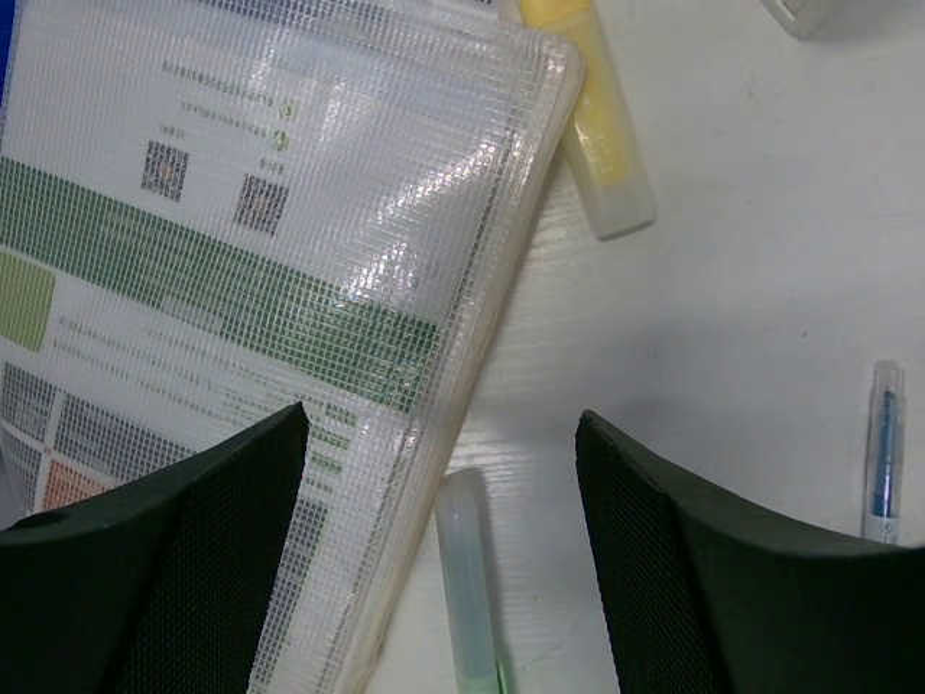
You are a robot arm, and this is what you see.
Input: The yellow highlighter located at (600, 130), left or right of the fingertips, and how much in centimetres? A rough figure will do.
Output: Right by 5 cm
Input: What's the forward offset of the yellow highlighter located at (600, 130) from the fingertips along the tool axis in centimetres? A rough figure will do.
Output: 11 cm
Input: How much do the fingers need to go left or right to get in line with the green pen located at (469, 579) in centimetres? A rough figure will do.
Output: Right by 1 cm
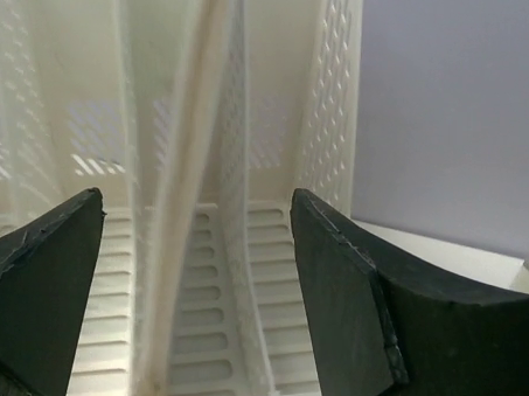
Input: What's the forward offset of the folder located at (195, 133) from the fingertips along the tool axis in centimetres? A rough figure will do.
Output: 3 cm
